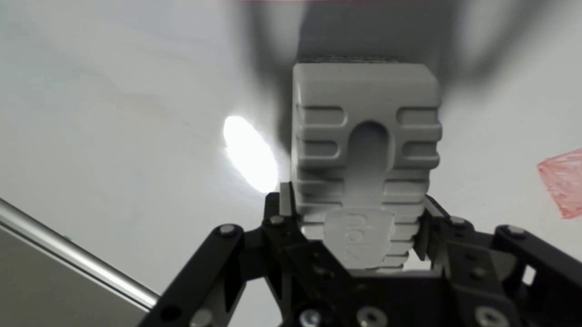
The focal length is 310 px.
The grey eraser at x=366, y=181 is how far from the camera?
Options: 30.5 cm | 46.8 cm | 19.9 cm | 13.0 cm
13.0 cm
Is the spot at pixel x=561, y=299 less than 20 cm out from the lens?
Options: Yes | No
Yes
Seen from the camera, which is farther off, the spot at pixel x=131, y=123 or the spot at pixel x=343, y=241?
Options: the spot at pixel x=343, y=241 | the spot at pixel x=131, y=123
the spot at pixel x=131, y=123
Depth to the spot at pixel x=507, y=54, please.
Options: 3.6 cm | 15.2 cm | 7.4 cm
15.2 cm
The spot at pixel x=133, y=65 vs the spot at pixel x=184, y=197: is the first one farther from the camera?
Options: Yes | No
No
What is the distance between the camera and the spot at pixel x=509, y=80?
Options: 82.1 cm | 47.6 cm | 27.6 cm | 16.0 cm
16.0 cm
